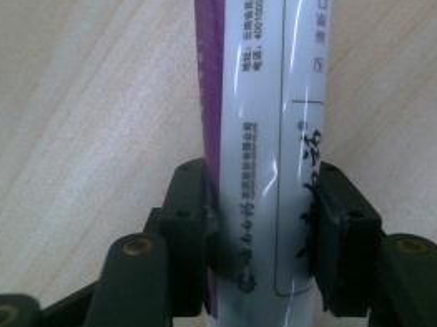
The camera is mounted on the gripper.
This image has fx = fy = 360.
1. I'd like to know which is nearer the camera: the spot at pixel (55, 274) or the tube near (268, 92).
tube near (268, 92)
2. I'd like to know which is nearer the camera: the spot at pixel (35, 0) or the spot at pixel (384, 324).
spot at pixel (384, 324)
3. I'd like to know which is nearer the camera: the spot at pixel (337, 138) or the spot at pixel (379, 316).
spot at pixel (379, 316)
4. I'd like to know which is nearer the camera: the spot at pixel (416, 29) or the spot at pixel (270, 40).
spot at pixel (270, 40)
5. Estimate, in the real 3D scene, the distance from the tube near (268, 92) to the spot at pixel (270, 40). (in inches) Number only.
0.5
